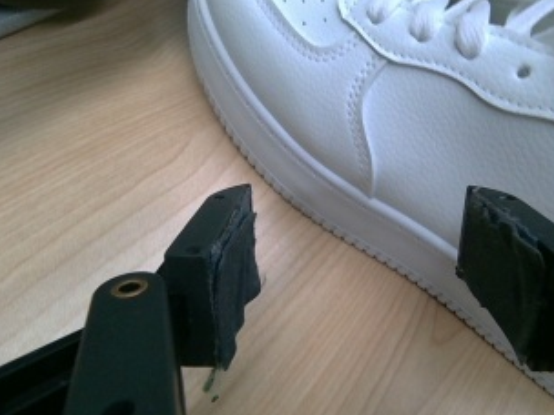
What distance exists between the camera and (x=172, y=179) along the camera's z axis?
162 millimetres

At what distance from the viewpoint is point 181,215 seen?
155mm

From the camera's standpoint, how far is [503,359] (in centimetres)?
15.3

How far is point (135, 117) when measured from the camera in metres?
0.17

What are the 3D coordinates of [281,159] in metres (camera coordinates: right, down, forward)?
(0.002, -0.019, 0.154)

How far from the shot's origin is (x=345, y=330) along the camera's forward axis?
5.78 inches

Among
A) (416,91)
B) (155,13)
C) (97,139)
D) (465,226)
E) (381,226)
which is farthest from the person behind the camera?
(155,13)

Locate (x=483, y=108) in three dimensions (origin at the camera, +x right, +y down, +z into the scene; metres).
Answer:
(0.061, -0.029, 0.110)

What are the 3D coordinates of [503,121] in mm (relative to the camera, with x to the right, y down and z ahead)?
(65, -25, 107)

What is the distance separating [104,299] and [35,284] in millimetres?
84

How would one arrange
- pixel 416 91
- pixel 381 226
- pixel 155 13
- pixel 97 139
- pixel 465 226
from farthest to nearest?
pixel 155 13, pixel 97 139, pixel 381 226, pixel 416 91, pixel 465 226

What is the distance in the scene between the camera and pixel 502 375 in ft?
0.49

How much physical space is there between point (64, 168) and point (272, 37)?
0.09 m

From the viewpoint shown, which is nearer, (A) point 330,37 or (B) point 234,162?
(A) point 330,37

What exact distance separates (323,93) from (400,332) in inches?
3.74

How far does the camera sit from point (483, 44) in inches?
4.32

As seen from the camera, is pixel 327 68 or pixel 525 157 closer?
pixel 525 157

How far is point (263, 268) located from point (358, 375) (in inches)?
2.06

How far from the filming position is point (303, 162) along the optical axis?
14.7cm

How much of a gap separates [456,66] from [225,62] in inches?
3.39

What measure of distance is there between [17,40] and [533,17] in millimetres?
197

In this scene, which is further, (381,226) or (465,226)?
(381,226)

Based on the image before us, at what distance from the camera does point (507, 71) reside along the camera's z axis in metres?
0.11
